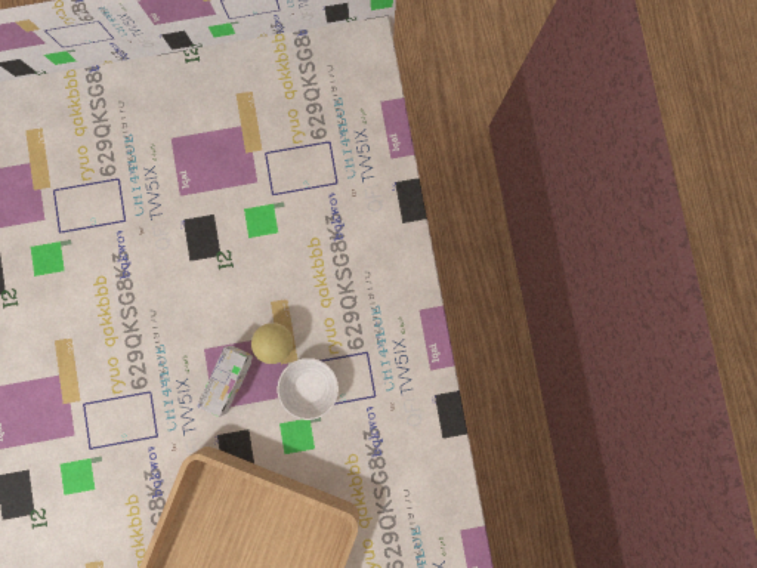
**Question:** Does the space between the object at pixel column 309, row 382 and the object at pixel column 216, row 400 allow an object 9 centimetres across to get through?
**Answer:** No.

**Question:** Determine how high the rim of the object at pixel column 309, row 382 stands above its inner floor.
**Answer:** 3 centimetres.

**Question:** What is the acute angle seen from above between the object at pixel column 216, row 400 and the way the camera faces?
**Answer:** 22 degrees.

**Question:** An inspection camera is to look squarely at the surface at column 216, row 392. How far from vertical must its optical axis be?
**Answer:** 0 degrees.

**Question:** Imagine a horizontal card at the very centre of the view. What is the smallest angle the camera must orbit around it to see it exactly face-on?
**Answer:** 5 degrees.

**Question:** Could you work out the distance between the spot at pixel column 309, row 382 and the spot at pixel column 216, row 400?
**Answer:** 14 centimetres.

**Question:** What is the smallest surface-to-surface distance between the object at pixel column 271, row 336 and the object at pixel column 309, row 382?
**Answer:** 1 centimetre.

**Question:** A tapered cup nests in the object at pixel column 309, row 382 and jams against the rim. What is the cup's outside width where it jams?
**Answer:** 8 centimetres.

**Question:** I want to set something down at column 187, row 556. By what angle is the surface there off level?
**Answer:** 0 degrees.

